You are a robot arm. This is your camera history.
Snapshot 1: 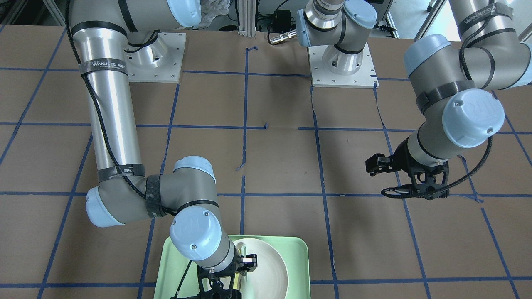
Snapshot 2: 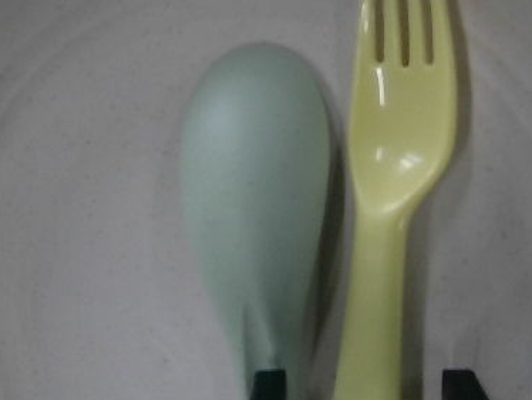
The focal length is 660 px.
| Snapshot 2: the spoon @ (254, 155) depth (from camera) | 15.8 cm |
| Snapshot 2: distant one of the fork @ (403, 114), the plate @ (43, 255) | the plate |
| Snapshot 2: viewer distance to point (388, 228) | 15.1 cm |
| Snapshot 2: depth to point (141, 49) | 16.4 cm |
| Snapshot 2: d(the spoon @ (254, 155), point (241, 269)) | 2.8 cm |
